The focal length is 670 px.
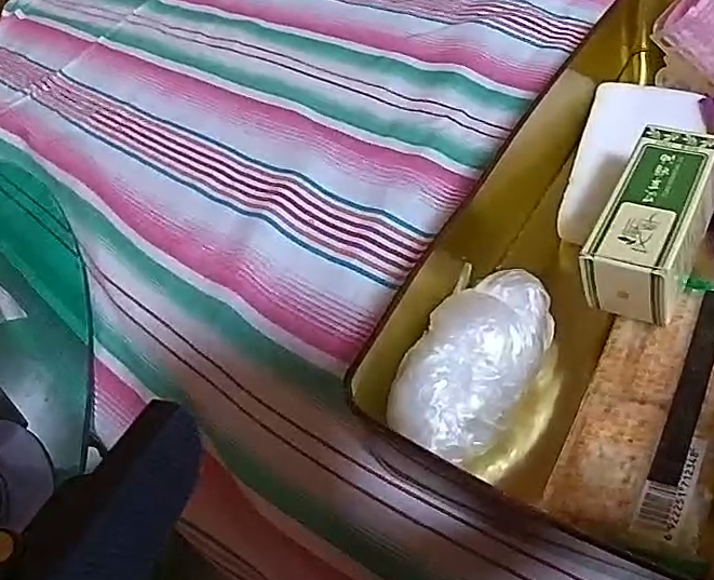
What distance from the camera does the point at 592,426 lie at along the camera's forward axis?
7.79 inches

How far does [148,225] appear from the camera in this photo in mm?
335

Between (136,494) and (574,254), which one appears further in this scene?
(574,254)

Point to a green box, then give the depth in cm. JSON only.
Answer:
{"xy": [647, 223], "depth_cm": 20.2}

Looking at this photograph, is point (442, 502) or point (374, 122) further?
point (374, 122)

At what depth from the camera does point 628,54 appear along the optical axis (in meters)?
0.314

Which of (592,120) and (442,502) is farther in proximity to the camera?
(592,120)

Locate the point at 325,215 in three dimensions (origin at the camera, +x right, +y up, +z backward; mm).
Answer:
(-15, 35, -313)

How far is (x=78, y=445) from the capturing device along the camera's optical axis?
0.279 meters

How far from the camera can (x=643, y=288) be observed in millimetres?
198

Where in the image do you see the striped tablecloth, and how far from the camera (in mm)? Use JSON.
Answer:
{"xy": [264, 61], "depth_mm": 398}

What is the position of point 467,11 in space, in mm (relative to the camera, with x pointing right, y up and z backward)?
(65, 173, -384)

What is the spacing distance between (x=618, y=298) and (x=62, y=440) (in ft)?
0.806

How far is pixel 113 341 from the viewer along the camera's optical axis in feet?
0.992

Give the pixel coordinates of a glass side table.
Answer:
[26,233]

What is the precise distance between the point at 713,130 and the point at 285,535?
246mm

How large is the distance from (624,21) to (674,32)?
0.148 ft

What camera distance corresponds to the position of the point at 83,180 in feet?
1.221

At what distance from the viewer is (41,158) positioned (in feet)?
1.309

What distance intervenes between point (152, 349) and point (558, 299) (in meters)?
0.178

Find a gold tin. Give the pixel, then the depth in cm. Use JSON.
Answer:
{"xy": [469, 233], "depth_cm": 23.6}
